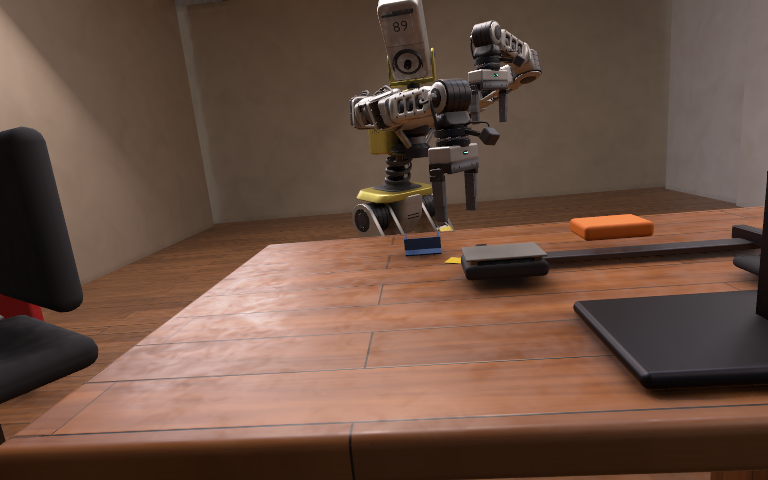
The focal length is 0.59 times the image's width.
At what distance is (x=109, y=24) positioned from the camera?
15.325ft

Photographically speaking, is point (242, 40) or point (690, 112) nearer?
point (690, 112)

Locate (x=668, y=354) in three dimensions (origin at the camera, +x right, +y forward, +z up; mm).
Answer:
(275, 447, -111)

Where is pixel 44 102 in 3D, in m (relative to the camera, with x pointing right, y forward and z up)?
(-2.775, 3.771, 1.124)

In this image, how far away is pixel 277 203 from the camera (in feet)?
22.11

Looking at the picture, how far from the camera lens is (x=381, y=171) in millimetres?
6535

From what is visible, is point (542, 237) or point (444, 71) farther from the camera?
point (444, 71)

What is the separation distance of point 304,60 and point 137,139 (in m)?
2.45

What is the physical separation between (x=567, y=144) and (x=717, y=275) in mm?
6086

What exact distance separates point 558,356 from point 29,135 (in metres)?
1.26

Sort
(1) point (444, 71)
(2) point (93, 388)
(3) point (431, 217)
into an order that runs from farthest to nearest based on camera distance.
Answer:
(1) point (444, 71), (3) point (431, 217), (2) point (93, 388)

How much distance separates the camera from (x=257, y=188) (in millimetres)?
6709

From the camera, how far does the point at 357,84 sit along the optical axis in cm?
629.6

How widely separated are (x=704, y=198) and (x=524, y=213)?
2.00m

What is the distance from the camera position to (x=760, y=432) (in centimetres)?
37.1

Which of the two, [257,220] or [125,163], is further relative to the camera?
[257,220]

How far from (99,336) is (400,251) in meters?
2.53

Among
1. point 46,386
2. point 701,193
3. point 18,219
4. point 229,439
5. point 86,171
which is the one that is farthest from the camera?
point 701,193

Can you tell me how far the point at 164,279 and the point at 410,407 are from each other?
13.134 ft

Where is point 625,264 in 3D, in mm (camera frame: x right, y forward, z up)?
(415, 792, -42)

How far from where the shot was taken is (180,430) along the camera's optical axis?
43.4 cm

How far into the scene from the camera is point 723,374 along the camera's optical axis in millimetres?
410

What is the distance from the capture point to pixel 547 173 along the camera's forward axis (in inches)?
251.52
